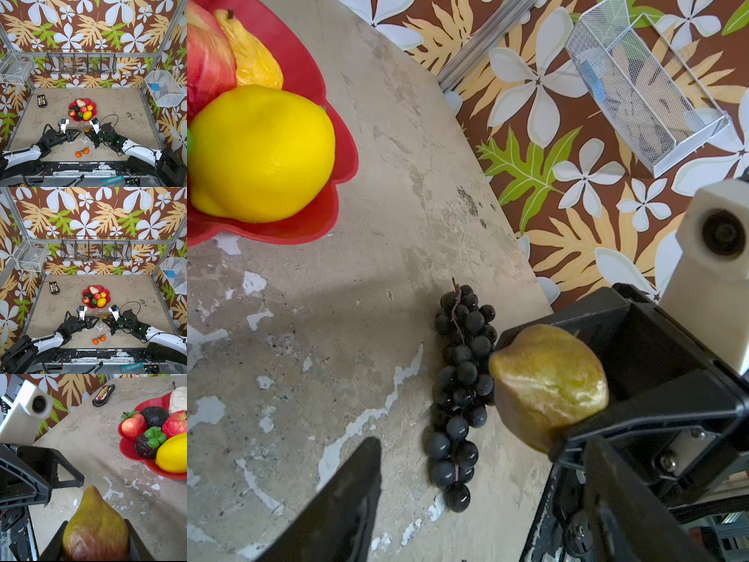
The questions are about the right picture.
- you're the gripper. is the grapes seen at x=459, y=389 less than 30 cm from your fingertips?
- Yes.
